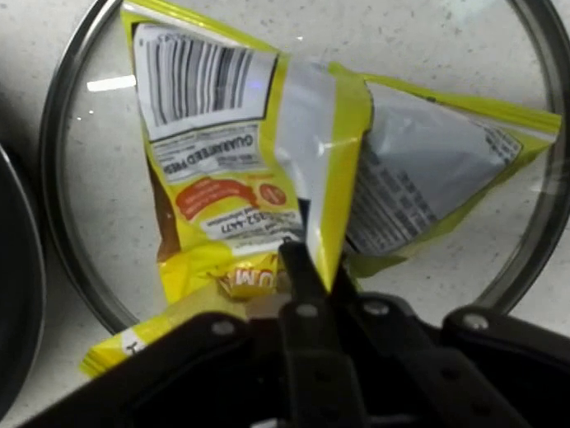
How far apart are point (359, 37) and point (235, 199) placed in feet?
0.56

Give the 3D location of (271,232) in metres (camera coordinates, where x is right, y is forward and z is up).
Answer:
(-0.004, 0.163, -0.005)

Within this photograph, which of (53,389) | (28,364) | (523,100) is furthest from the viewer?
(53,389)

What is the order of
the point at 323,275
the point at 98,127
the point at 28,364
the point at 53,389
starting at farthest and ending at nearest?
the point at 53,389 → the point at 98,127 → the point at 28,364 → the point at 323,275

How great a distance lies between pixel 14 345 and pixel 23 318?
1.5 cm

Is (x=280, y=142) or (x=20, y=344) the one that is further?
(x=20, y=344)

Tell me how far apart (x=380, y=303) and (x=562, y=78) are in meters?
0.24

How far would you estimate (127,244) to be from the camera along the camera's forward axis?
0.33 metres

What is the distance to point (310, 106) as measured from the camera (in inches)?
5.93

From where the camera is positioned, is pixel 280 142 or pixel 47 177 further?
pixel 47 177

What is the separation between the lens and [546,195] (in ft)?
1.15

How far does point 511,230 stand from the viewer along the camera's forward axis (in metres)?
0.36

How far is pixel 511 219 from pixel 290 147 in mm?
239

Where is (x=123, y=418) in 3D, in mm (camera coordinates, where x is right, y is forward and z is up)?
(-26, 92, -32)

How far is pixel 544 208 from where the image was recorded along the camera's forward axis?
35.2cm

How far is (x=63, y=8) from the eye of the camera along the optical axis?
0.913 feet

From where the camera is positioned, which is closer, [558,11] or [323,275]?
[323,275]

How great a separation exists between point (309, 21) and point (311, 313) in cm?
21.0

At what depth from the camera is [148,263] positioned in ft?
1.10

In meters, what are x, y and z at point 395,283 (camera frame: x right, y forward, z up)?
(0.063, 0.361, -0.040)

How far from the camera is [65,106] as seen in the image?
0.29 meters

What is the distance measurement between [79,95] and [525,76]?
0.23m

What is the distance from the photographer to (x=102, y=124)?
0.989ft
